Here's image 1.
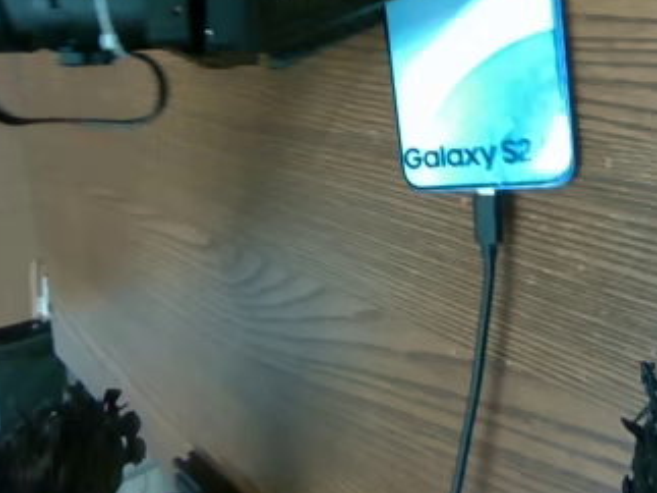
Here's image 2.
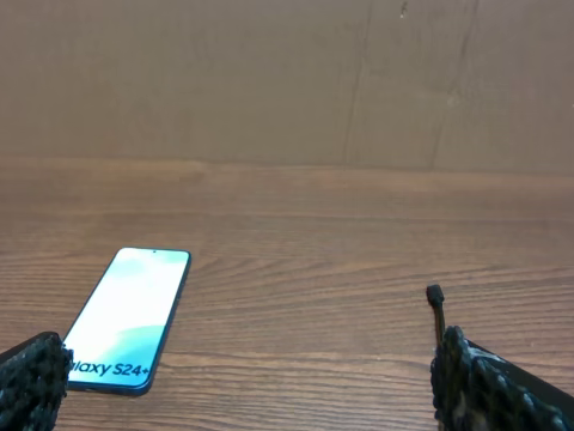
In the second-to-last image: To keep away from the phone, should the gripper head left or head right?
Left.
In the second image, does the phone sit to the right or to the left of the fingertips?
Left.
